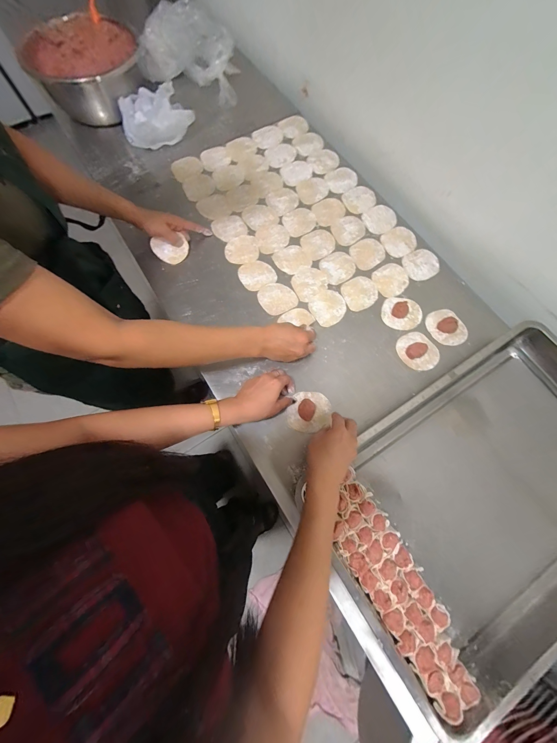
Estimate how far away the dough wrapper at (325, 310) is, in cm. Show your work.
Opposite edges: (318, 292), (337, 323)
Physical size ≈ 7.7 cm
Size in pixels = √((337 - 318)² + (323 - 292)²) = 36 px
Focal length ≈ 280 px
Distance from the camera = focal length × physical size / size in pixels = 280 × 7.7 / 36 = 59.9 cm
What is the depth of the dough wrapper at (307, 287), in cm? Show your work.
Opposite edges: (296, 294), (324, 273)
Physical size ≈ 7.7 cm
Size in pixels = √((324 - 296)² + (294 - 273)²) = 35 px
Distance from the camera = focal length × physical size / size in pixels = 280 × 7.7 / 35 = 61.6 cm
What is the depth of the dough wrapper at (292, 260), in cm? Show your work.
Opposite edges: (276, 267), (306, 253)
Physical size ≈ 7.6 cm
Size in pixels = √((306 - 276)² + (267 - 253)²) = 33 px
Distance from the camera = focal length × physical size / size in pixels = 280 × 7.6 / 33 = 64.5 cm
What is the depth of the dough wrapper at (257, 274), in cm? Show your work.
Opposite edges: (241, 282), (272, 267)
Physical size ≈ 7.8 cm
Size in pixels = √((272 - 241)² + (282 - 267)²) = 34 px
Distance from the camera = focal length × physical size / size in pixels = 280 × 7.8 / 34 = 64.2 cm
